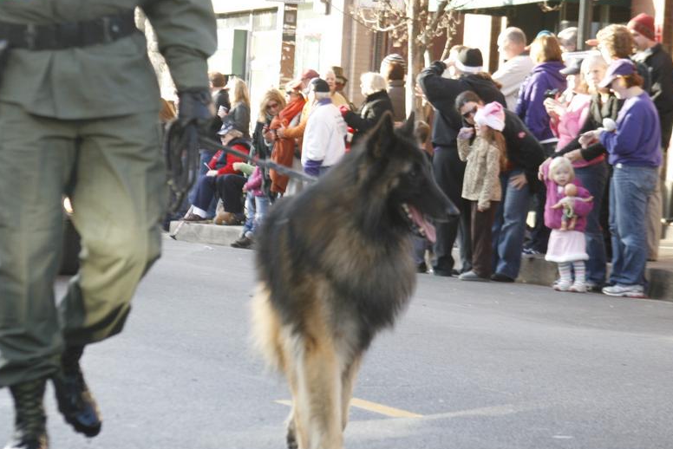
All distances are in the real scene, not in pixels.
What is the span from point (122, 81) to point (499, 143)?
28.8 feet

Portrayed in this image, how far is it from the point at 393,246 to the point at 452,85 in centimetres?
860

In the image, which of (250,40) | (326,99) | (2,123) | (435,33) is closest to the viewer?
(2,123)

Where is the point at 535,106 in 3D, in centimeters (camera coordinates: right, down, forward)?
(185, -110, 1422)

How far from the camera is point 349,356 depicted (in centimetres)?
527

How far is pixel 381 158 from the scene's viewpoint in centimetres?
525

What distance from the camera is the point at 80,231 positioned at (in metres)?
5.04

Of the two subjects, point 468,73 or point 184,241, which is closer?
point 468,73

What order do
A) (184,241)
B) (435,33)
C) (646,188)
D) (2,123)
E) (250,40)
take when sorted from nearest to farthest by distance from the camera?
(2,123), (646,188), (184,241), (435,33), (250,40)

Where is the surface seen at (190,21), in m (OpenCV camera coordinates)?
(-0.49, -0.69, 5.14)

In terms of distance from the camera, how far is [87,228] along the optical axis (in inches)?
198

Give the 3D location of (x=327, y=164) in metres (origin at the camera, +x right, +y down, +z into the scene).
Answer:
(-0.09, -0.59, 14.89)

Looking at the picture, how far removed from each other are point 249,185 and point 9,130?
38.3 ft

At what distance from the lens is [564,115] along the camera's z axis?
43.9 feet

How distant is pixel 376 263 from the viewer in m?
5.26

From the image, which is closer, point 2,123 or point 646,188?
point 2,123

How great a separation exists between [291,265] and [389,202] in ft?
1.33

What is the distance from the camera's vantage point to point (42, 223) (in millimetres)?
4936

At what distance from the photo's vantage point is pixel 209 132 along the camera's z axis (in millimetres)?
5299

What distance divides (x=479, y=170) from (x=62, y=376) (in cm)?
862

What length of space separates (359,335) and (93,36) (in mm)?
1360

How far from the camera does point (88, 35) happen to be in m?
4.95
